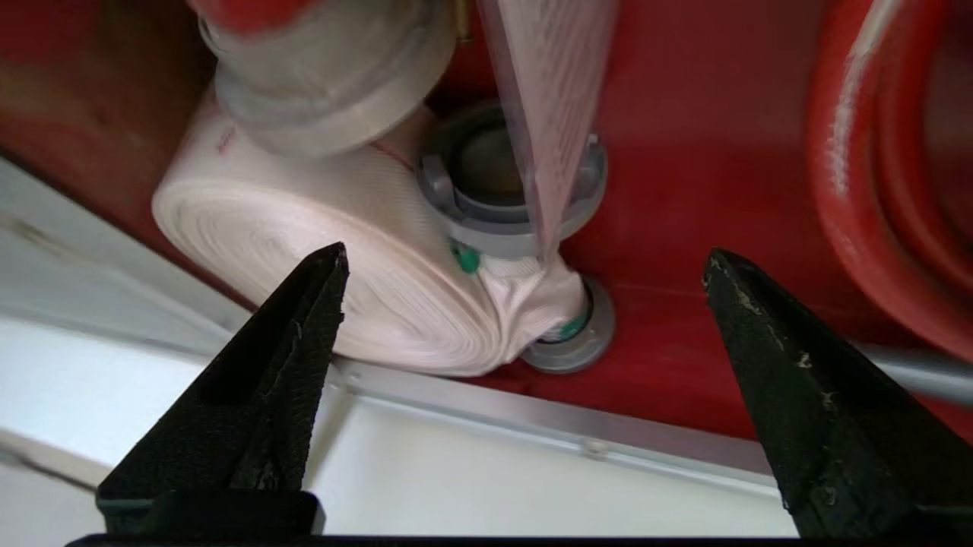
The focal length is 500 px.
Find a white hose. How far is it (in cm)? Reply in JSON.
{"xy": [251, 207], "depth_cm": 26.1}
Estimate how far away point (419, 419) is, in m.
0.47
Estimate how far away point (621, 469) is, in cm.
41.7
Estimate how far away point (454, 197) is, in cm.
28.0
